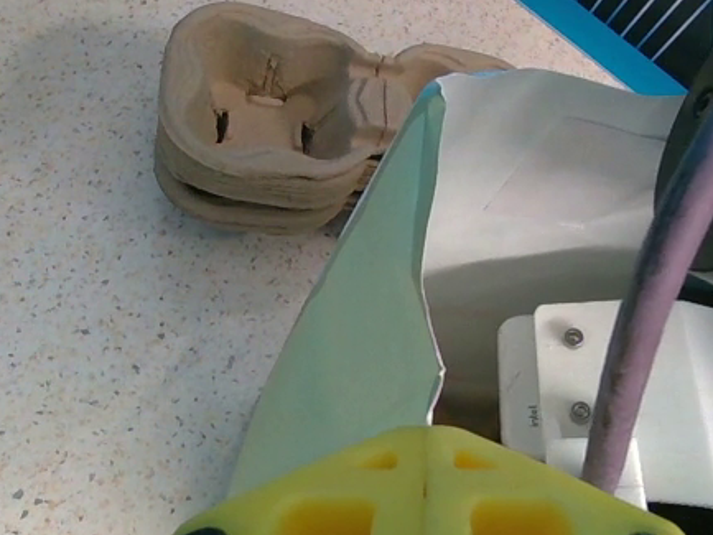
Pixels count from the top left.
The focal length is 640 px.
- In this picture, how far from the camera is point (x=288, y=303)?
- 375 millimeters
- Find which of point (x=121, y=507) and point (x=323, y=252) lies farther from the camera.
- point (x=323, y=252)
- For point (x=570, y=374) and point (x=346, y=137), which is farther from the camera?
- point (x=346, y=137)
